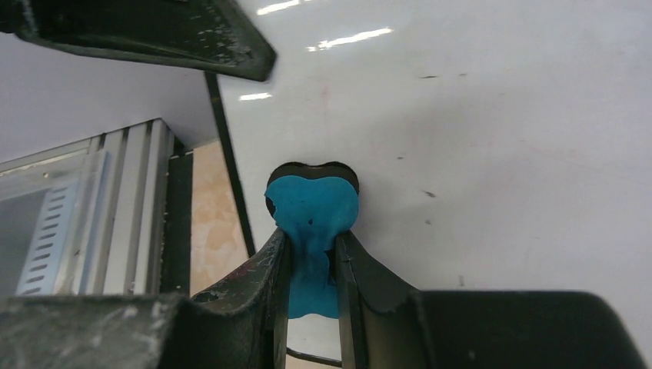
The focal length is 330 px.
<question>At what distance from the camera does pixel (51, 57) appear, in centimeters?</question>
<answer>30.6 cm.</answer>
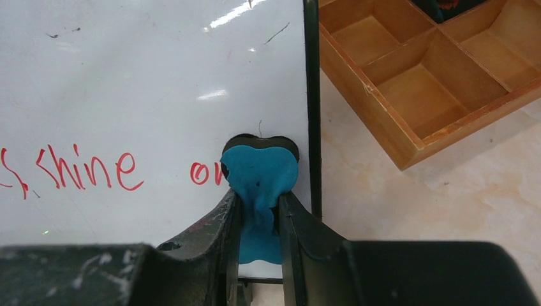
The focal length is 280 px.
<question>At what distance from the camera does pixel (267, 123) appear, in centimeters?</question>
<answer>14.0 cm.</answer>
